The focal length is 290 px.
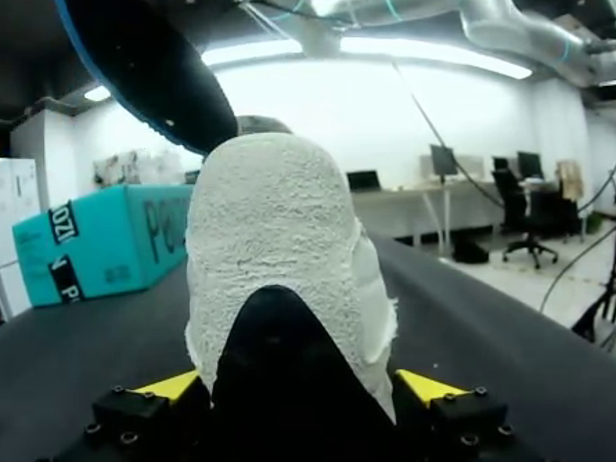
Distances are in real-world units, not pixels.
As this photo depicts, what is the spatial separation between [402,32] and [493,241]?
2.758 meters

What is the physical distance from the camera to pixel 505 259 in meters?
2.475

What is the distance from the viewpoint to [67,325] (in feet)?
0.848

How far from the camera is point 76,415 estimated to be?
0.364ft

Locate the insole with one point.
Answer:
(134, 43)

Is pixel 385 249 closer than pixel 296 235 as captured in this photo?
No

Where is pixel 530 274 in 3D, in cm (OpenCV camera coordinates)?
(200.2, 31.9, 204.5)

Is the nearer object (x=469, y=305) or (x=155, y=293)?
(x=469, y=305)

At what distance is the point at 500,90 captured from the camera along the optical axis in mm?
3302

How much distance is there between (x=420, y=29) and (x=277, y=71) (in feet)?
5.708

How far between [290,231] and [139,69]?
0.358 feet

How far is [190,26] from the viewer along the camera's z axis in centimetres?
249.8

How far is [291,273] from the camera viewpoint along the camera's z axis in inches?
2.72

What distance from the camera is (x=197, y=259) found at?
0.239ft

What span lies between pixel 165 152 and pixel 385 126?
249.1cm

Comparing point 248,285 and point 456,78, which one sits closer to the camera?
point 248,285

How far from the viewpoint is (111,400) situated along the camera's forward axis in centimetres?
5.6

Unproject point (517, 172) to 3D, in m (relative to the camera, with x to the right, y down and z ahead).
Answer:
(3.032, -0.956, 3.423)
